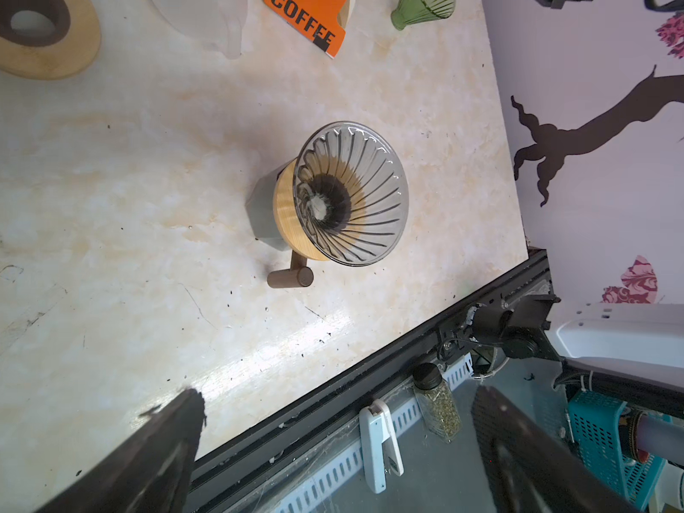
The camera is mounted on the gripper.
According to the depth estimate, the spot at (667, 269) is 0.553 metres from the camera.
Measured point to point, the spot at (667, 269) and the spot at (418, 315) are 0.493 metres apart.
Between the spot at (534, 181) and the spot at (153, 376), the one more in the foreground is the spot at (153, 376).
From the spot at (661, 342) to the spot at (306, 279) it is 0.376 metres.
